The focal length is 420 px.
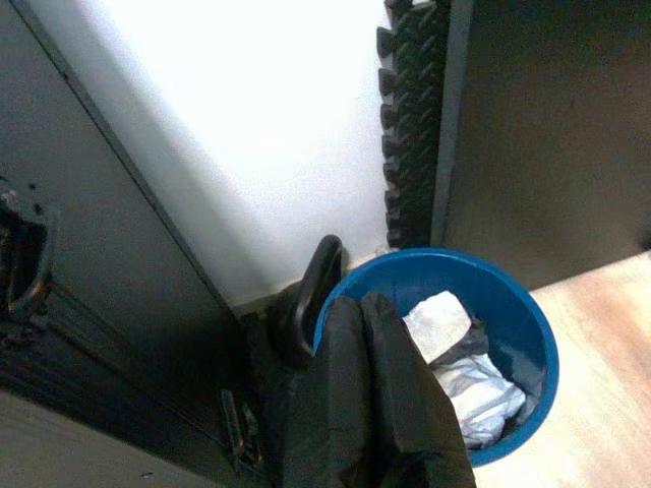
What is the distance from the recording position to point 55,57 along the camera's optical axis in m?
0.38

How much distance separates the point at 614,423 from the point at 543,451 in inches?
5.48

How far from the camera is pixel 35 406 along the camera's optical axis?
189mm

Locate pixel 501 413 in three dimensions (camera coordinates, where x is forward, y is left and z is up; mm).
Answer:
(563, -241, -234)

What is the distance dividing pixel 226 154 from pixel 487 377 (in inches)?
20.57

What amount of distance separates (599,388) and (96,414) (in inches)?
33.00

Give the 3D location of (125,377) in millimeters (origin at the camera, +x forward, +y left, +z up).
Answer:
(297, 148, -97)

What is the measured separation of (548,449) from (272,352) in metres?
0.54

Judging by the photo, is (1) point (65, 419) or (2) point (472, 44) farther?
(2) point (472, 44)

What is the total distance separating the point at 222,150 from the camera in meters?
0.62

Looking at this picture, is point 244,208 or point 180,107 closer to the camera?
point 180,107

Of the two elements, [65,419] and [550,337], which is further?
[550,337]

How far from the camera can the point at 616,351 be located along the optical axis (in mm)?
789

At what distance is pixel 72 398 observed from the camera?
22.3 cm

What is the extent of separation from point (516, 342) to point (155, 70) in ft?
2.04

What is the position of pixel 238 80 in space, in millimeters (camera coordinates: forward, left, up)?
(546, 121, 221)

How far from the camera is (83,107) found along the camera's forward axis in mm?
408

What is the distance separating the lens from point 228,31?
1.620 feet

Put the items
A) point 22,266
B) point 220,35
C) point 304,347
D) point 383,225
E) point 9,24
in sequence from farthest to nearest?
point 383,225 > point 304,347 > point 220,35 > point 9,24 > point 22,266

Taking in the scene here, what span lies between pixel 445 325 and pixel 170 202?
1.564 ft

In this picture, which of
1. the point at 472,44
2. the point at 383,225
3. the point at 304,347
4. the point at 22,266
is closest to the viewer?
the point at 22,266

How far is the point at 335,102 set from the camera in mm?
607

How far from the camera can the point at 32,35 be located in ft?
1.14
